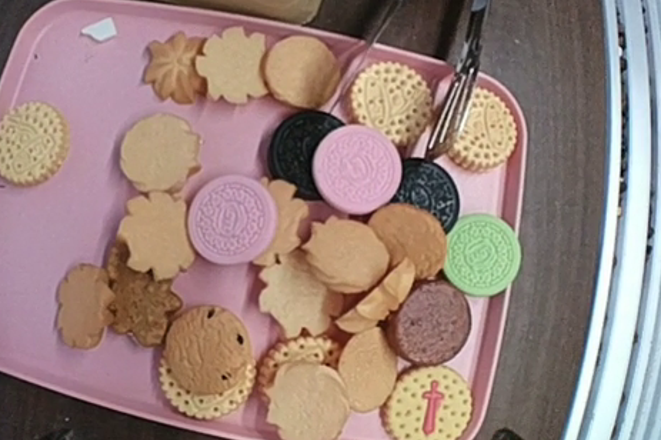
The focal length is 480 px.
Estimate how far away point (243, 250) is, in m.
0.224
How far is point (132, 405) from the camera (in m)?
0.226
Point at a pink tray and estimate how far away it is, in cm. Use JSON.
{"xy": [22, 236], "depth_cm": 24.2}
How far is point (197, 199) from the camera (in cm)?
23.6
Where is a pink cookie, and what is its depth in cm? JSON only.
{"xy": [357, 167], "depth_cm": 23.2}
